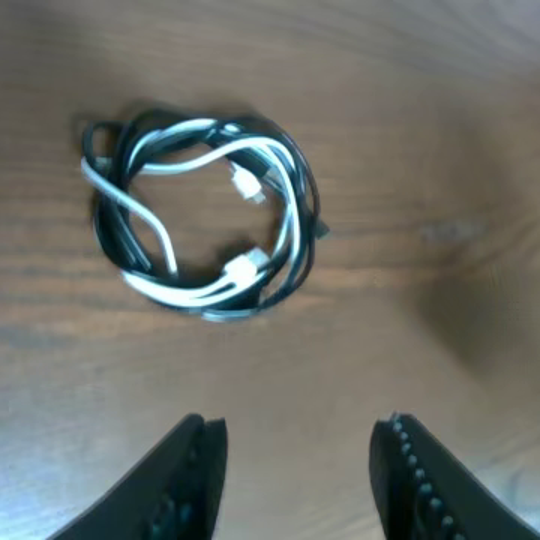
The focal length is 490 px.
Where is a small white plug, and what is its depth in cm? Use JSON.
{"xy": [245, 180], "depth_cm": 31.6}
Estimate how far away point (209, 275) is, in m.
0.30
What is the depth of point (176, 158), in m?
0.29
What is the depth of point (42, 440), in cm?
23.7
